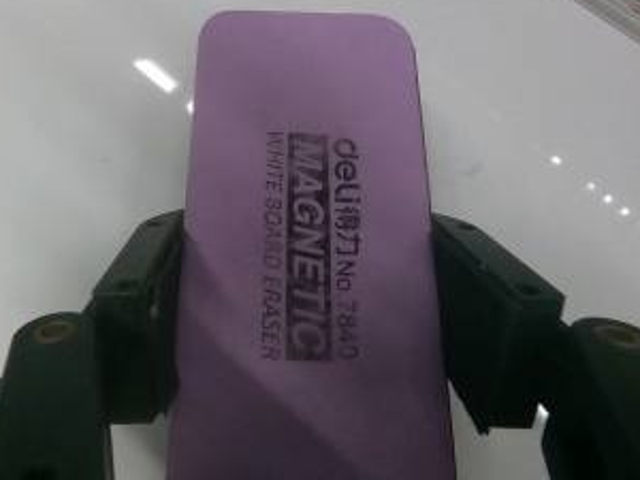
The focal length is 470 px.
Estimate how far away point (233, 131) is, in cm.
8.7
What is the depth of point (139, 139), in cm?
12.8
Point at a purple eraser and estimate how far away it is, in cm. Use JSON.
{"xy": [312, 400], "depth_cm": 7.5}
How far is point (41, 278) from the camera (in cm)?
11.5
